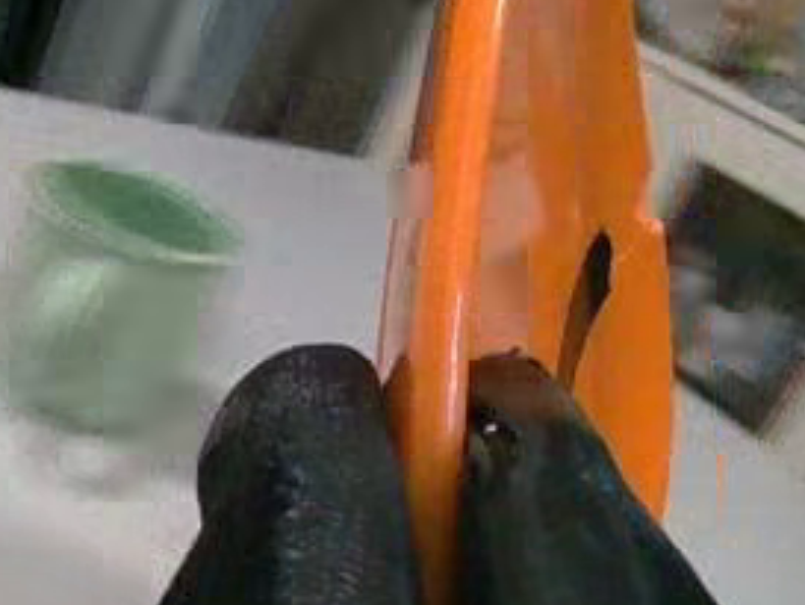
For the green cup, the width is 7 centimeters.
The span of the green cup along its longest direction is 11 centimeters.
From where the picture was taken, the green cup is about 44 centimeters away.
